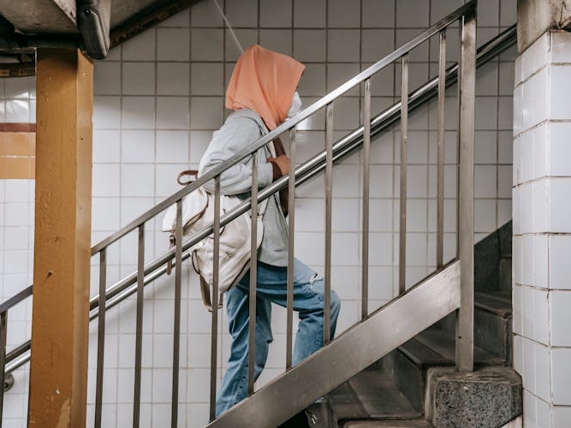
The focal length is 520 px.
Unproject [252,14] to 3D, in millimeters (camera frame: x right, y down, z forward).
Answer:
(-186, -1108, 2911)

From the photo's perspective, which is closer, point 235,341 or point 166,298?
point 235,341

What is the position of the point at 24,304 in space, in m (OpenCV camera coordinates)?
(-1.44, 0.50, 2.88)

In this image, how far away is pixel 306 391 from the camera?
6.13 feet

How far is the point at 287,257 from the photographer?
2152mm

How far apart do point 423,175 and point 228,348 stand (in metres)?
1.44

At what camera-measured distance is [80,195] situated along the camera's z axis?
1.78 metres

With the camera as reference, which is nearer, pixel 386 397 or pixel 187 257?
pixel 386 397

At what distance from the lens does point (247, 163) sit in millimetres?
2196

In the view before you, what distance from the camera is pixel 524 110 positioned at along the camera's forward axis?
186cm

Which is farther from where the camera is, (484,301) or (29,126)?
(29,126)

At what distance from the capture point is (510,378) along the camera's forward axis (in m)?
1.82

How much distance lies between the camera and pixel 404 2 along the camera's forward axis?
2.91 metres

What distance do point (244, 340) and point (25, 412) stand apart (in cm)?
145

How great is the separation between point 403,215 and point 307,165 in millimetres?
575

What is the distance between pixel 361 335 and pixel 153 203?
1526 millimetres

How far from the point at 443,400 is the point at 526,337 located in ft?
1.17

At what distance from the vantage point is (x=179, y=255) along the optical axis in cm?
189

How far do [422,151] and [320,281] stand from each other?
45.9 inches

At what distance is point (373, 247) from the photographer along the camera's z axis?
290 cm

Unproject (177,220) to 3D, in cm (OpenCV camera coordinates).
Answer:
(-39, 2, 188)
